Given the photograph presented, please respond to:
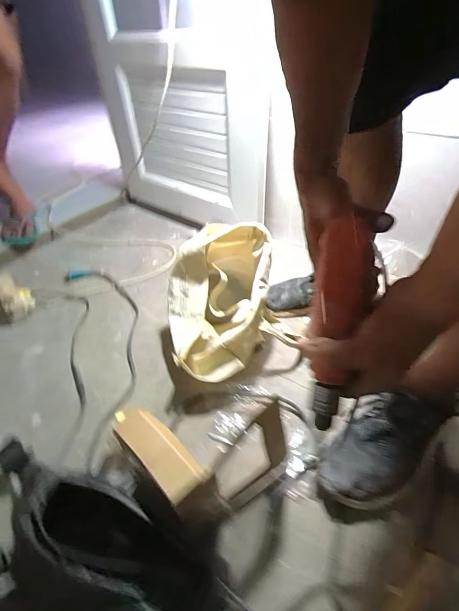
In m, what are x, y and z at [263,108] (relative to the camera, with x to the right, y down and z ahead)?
(0.090, -0.520, 0.845)

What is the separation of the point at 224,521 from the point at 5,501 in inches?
13.22

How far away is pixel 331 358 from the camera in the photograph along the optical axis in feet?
1.008

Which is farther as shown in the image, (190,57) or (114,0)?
(114,0)

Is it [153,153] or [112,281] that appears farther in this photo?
[153,153]

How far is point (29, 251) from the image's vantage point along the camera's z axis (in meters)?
1.081

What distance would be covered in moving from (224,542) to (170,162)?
100.8 cm

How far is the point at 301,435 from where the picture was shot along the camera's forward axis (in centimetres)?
54.3

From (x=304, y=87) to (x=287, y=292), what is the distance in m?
0.470

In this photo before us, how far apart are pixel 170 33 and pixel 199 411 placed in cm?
89.7

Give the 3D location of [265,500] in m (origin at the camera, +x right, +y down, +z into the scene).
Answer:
(0.055, 0.296, 0.487)

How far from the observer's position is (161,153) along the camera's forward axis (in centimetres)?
104.1

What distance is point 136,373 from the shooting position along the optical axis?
668 mm

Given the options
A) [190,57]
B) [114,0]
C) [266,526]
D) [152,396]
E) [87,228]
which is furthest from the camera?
[87,228]

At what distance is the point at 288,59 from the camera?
1.229ft

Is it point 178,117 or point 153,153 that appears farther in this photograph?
point 153,153

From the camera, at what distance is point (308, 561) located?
0.435 meters

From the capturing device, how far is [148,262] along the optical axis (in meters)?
1.019

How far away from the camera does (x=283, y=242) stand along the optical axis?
985 mm

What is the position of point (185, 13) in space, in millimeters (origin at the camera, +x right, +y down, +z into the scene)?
(-104, -696, 763)

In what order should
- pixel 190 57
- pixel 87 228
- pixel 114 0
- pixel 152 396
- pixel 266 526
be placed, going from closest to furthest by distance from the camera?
pixel 266 526 → pixel 152 396 → pixel 190 57 → pixel 114 0 → pixel 87 228

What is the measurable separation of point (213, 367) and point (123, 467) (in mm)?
220

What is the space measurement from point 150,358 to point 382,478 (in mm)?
478
